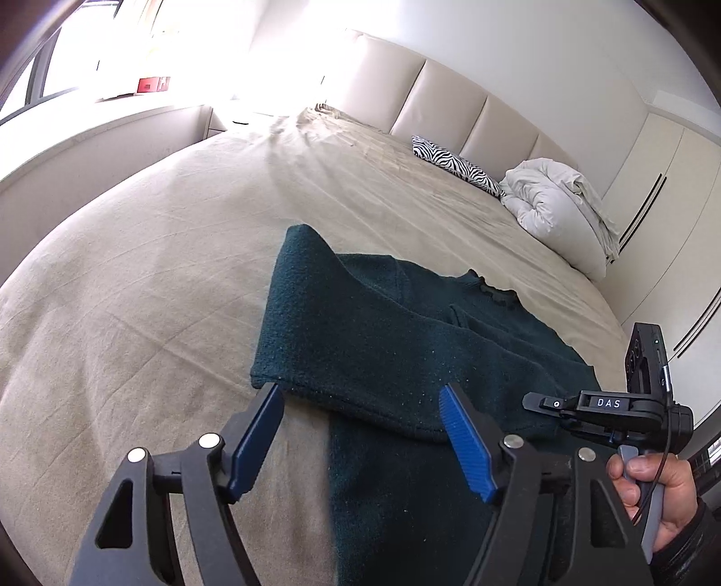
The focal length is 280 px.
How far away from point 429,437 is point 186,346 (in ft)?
0.535

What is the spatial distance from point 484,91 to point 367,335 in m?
1.859

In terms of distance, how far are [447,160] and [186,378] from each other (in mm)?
1533

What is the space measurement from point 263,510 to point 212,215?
27.3 cm

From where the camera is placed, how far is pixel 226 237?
0.774 feet

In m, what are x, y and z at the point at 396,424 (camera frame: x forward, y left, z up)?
(0.159, -0.022, -0.071)

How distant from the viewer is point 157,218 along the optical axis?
204mm

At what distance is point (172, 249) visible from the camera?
0.626ft

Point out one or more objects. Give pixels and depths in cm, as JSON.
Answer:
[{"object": "zebra-striped pillow", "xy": [454, 165], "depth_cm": 128.5}, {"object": "padded headboard", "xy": [450, 99], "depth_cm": 124.3}, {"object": "bunched white duvet", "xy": [558, 202], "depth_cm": 93.7}, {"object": "bed", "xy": [134, 280], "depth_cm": 15.2}]

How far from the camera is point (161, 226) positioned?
0.660 ft

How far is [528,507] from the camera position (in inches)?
1.73

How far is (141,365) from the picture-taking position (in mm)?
119

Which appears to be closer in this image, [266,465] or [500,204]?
[266,465]

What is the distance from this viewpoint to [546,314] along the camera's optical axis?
1.496ft

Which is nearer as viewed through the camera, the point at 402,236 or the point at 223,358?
the point at 223,358

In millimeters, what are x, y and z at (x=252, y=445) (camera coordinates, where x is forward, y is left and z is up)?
(73, 34, -42)

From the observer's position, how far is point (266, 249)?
0.248m

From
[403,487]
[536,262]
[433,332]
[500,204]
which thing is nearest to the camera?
[403,487]
